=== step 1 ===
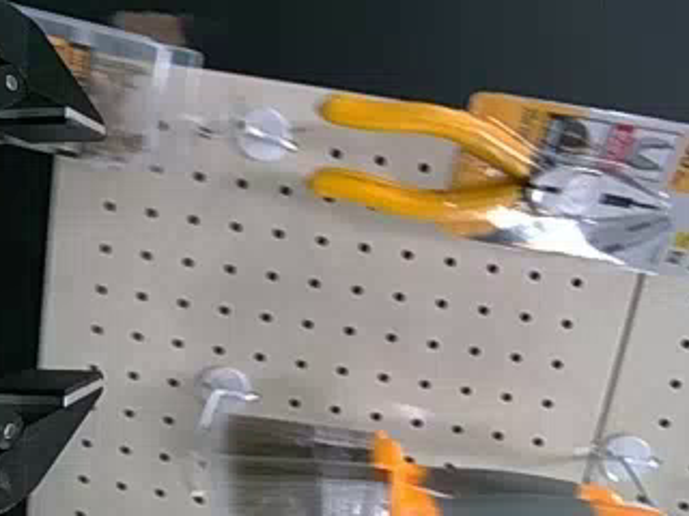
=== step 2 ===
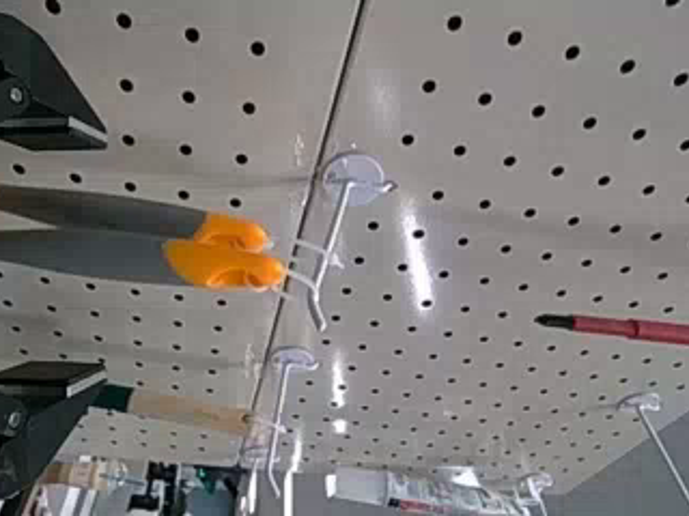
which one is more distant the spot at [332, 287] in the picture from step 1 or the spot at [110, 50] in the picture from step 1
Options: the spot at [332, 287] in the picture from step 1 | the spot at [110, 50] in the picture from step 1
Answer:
the spot at [332, 287] in the picture from step 1
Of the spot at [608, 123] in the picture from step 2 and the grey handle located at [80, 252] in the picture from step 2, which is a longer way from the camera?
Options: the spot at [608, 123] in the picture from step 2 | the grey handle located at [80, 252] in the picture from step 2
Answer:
the spot at [608, 123] in the picture from step 2
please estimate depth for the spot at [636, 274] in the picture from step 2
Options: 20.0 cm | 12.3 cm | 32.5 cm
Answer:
32.5 cm
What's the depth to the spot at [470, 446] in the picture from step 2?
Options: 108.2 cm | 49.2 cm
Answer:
49.2 cm
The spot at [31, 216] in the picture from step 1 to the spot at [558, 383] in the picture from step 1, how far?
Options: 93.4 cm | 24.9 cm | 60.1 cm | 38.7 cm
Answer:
38.7 cm
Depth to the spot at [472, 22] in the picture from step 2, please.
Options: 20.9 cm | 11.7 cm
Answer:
20.9 cm
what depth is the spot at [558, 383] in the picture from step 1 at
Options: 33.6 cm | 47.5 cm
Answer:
33.6 cm
